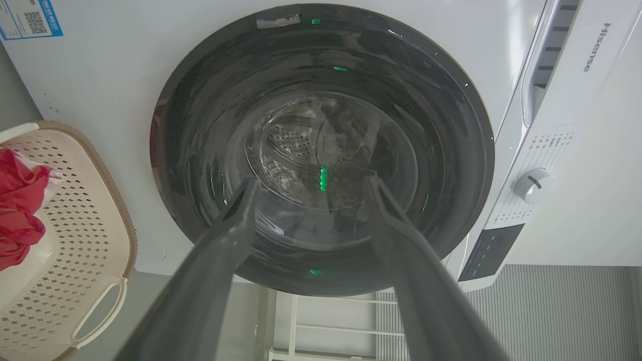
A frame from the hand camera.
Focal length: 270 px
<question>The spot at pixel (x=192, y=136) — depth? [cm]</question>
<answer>37.4 centimetres</answer>
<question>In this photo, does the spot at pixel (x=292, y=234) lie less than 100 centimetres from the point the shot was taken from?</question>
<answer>yep</answer>
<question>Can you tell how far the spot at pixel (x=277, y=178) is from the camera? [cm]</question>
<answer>48.1 centimetres</answer>
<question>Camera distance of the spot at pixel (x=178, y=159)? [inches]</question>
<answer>15.5 inches</answer>
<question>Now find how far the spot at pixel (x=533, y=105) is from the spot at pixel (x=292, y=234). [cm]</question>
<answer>43.6 centimetres</answer>
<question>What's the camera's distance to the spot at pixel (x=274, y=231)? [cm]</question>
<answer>50.6 centimetres</answer>
